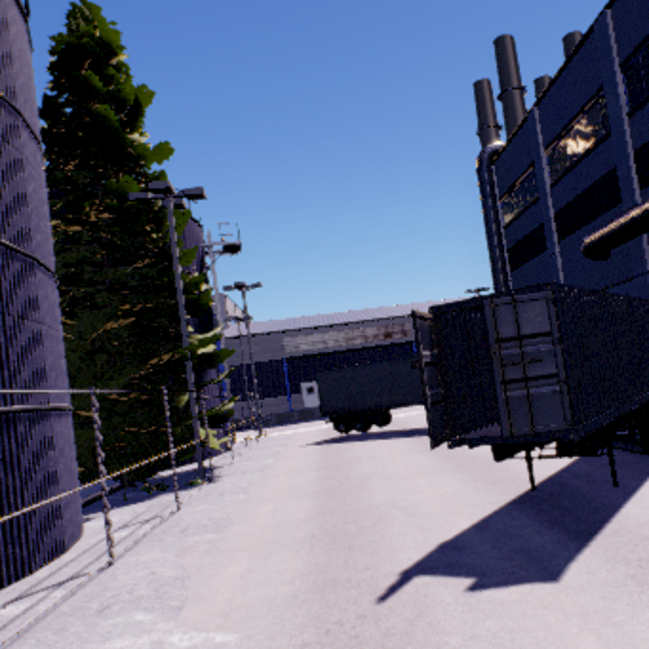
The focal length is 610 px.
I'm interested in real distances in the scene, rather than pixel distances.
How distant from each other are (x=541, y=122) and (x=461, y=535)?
2540cm

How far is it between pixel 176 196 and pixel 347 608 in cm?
1792

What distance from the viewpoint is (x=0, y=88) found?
533 inches

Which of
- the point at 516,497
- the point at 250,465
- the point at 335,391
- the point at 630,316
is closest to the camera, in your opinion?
the point at 516,497

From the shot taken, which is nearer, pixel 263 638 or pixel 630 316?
pixel 263 638

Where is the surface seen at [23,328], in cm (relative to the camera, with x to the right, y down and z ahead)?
(-558, 12, 1288)

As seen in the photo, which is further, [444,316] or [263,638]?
[444,316]

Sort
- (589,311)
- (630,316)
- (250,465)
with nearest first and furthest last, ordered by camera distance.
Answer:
(589,311) < (630,316) < (250,465)

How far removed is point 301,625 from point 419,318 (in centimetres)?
467

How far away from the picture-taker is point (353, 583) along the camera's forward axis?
816 centimetres

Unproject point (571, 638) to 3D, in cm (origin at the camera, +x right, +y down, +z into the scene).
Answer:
(233, 296, 530)

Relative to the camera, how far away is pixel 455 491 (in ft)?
42.7

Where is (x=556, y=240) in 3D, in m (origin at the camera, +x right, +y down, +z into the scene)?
(11.62, -4.12, 28.81)

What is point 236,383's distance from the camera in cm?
5939

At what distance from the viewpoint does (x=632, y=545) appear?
7.46 meters

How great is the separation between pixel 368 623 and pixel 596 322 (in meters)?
6.71

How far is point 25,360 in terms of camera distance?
1275 centimetres

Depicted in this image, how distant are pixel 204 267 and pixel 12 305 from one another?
21871mm

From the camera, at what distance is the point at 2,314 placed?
39.9 ft

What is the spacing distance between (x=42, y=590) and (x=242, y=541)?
10.6 feet

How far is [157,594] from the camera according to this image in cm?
904

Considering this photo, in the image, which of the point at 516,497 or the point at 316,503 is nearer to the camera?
the point at 516,497

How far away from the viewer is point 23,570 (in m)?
11.5
